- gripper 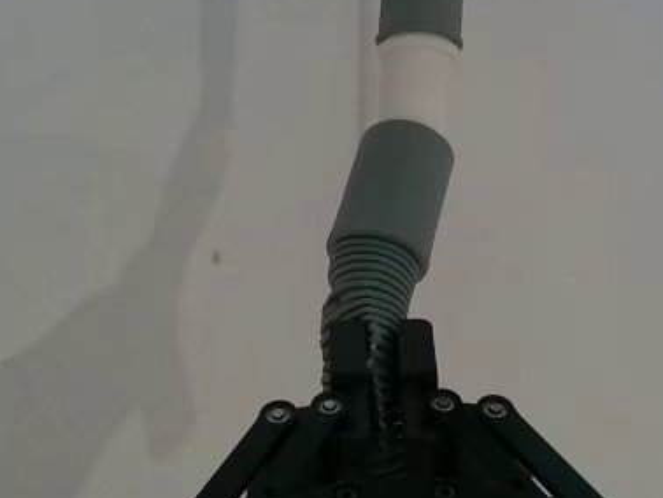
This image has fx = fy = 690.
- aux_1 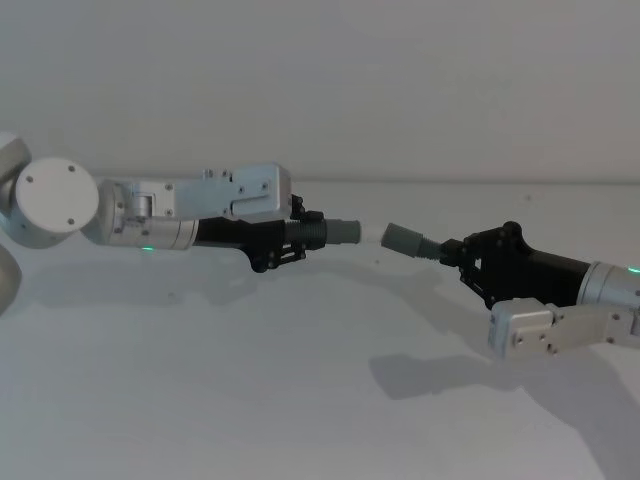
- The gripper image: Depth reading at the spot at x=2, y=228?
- The camera is 17.9 cm from the spot at x=2, y=228.
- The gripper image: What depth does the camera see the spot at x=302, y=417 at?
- Its depth is about 14.9 cm.
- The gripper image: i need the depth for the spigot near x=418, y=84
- Estimated at 19.3 cm.
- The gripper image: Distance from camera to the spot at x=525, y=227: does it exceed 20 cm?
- Yes
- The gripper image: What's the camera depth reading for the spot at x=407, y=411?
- It's 15.1 cm away.
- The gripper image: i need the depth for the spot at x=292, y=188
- It's about 28.6 cm away.
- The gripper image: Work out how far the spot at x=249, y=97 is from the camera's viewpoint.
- Depth: 26.5 cm.
